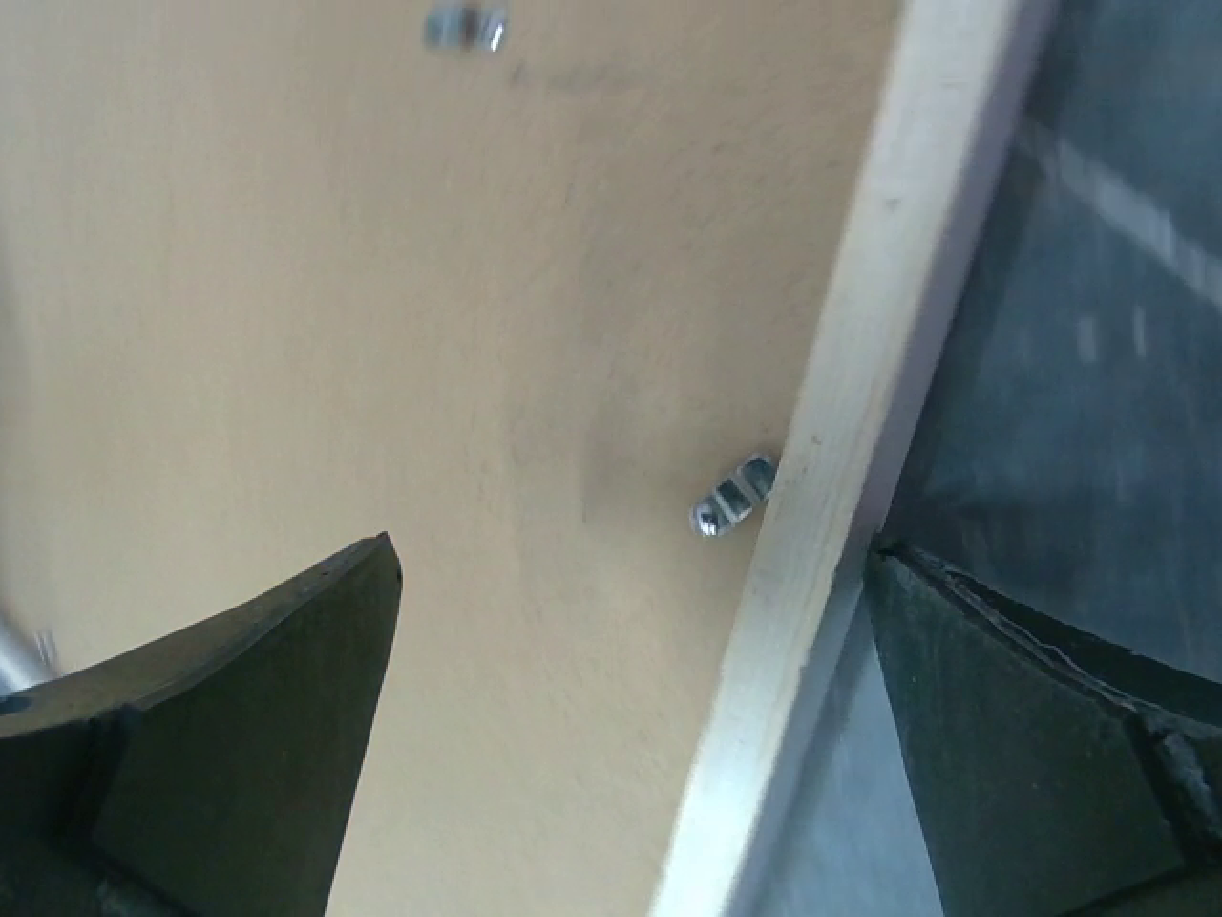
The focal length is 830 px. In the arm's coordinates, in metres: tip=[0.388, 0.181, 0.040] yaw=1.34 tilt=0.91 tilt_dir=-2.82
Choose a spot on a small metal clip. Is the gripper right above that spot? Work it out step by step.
Small metal clip: at (739, 491)
Spot straight below the gripper: (696, 528)
Offset right in the image ≈ 0.010 m
Offset up in the image ≈ 0.009 m
Image right, in the arm's axes = (cos(yaw), sin(yaw)) = (cos(1.34), sin(1.34)) = (0.229, 0.973)
Image up, in the arm's axes = (-sin(yaw), cos(yaw)) = (-0.973, 0.229)
Move = offset right × image right + offset up × image up = 0.010 × (0.229, 0.973) + 0.009 × (-0.973, 0.229) = (-0.006, 0.012) m
New position = tip + move = (0.388, 0.181) + (-0.006, 0.012) = (0.382, 0.193) m
Length of the move = √((-0.006)² + 0.012²) = 0.013 m
Lined up (within 0.02 m)? 0.013 < 0.02, so yes
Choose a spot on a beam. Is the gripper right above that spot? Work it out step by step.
Beam: at (965, 42)
Spot straight below the gripper: (696, 528)
Offset right in the image ≈ 0.050 m
Offset up in the image ≈ 0.083 m
Image right, in the arm's axes = (cos(yaw), sin(yaw)) = (cos(1.34), sin(1.34)) = (0.229, 0.973)
Image up, in the arm's axes = (-sin(yaw), cos(yaw)) = (-0.973, 0.229)
Move = offset right × image right + offset up × image up = 0.050 × (0.229, 0.973) + 0.083 × (-0.973, 0.229) = (-0.069, 0.068) m
New position = tip + move = (0.388, 0.181) + (-0.069, 0.068) = (0.319, 0.249) m
Length of the move = √((-0.069)² + 0.068²) = 0.097 m
Lined up (within 0.02 m)? 0.097 ≥ 0.02, so no
